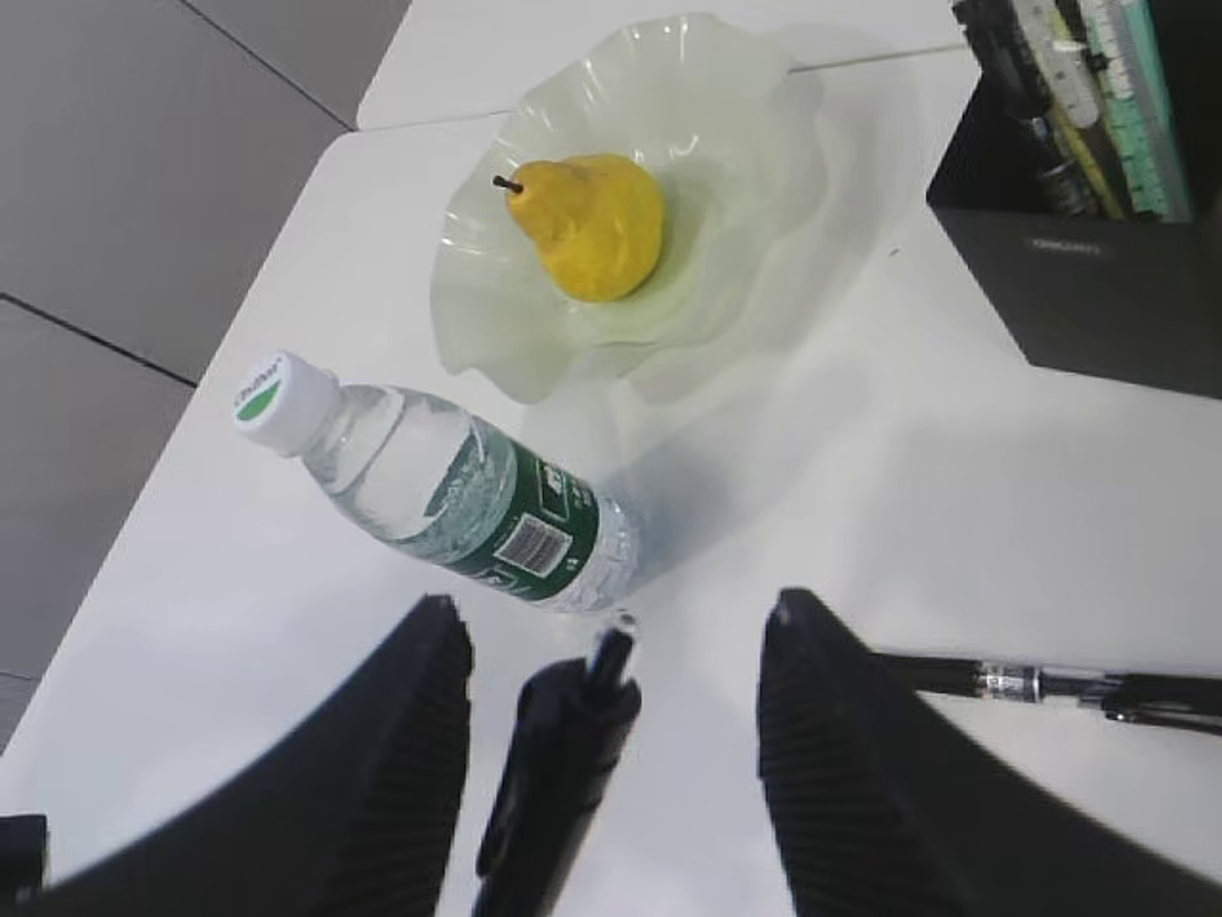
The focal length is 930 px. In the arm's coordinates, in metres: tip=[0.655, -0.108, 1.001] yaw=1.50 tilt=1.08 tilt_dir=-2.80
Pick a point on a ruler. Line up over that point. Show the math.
Ruler: pixel (1064, 65)
Going straight down, the gripper lands at: (1042, 804)
Error right in the image ≈ 0.070 m
Error up in the image ≈ 0.184 m
Image right, in the arm's axes = (cos(yaw), sin(yaw)) = (cos(1.50), sin(1.50)) = (0.071, 0.997)
Image up, in the arm's axes = (-sin(yaw), cos(yaw)) = (-0.997, 0.071)
Move = error right * image right + error up * image up = 0.070 * (0.071, 0.997) + 0.184 * (-0.997, 0.071) = (-0.178, 0.083) m
New position = tip + move = (0.655, -0.108) + (-0.178, 0.083) = (0.477, -0.025) m
Distance to move = sqrt((-0.178)^2 + 0.083^2) = 0.196 m
Lined up before moving (within 0.02 m)? 0.196 >= 0.02, so no
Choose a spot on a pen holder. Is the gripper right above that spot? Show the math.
Pen holder: pixel (1098, 251)
Going straight down, the gripper lands at: (1042, 804)
Error right in the image ≈ 0.064 m
Error up in the image ≈ 0.122 m
Image right, in the arm's axes = (cos(yaw), sin(yaw)) = (cos(1.50), sin(1.50)) = (0.071, 0.997)
Image up, in the arm's axes = (-sin(yaw), cos(yaw)) = (-0.997, 0.071)
Move = error right * image right + error up * image up = 0.064 * (0.071, 0.997) + 0.122 * (-0.997, 0.071) = (-0.117, 0.072) m
New position = tip + move = (0.655, -0.108) + (-0.117, 0.072) = (0.538, -0.036) m
Distance to move = sqrt((-0.117)^2 + 0.072^2) = 0.137 m
Lined up (within 0.02 m)? 0.137 >= 0.02, so no
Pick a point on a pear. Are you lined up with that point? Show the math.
Pear: pixel (589, 228)
Going straight down, the gripper lands at: (1042, 804)
Error right in the image ≈ -0.136 m
Error up in the image ≈ 0.264 m
Image right, in the arm's axes = (cos(yaw), sin(yaw)) = (cos(1.50), sin(1.50)) = (0.071, 0.997)
Image up, in the arm's axes = (-sin(yaw), cos(yaw)) = (-0.997, 0.071)
Move = error right * image right + error up * image up = -0.136 * (0.071, 0.997) + 0.264 * (-0.997, 0.071) = (-0.273, -0.117) m
New position = tip + move = (0.655, -0.108) + (-0.273, -0.117) = (0.382, -0.225) m
Distance to move = sqrt((-0.273)^2 + (-0.117)^2) = 0.297 m
Lined up (within 0.02 m)? 0.297 >= 0.02, so no
